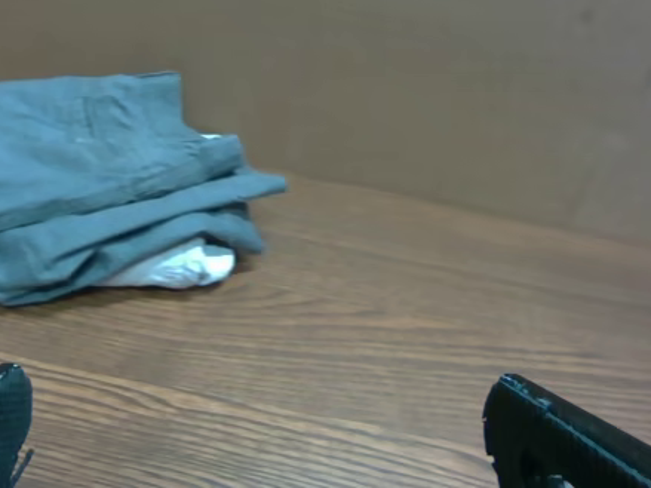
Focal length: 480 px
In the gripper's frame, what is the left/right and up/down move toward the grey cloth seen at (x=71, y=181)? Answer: 14.4 centimetres left / 5.9 centimetres down
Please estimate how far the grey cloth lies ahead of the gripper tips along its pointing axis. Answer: 26.8 centimetres
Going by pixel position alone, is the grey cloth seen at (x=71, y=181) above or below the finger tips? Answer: above
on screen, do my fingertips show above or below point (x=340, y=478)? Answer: above
